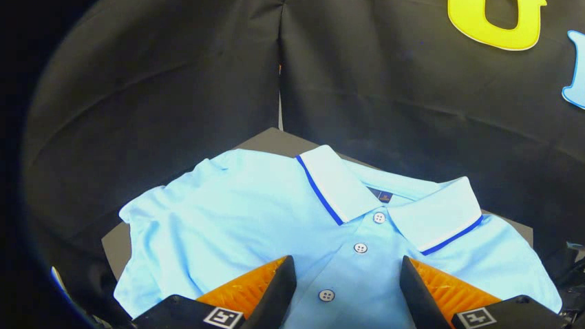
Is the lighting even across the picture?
No, the shirt is brightly lit while the left edge falls into deep shadow.

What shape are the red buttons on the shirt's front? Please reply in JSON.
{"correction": "the buttons are not red; they are whitish", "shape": "round"}

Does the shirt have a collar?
Yes, it does.

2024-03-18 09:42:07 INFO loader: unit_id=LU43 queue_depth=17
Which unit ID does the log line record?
The log line records unit ID LU43.

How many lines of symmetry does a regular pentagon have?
A regular pentagon has five lines of symmetry.

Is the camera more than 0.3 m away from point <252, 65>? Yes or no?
Yes.

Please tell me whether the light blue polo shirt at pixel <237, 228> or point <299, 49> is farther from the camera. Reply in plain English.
I'd go with point <299, 49>.

